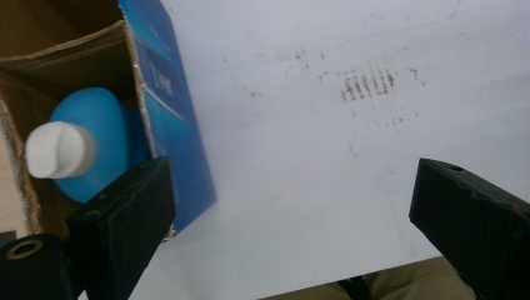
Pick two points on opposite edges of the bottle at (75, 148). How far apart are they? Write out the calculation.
True span ≈ 7.9 cm
Opposite edges: (36, 176), (132, 110)
Span in the image = √((132 - 36)² + (176 - 110)²) = 116 px
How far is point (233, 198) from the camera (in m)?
0.346
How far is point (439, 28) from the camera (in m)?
0.356
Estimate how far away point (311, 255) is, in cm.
34.7
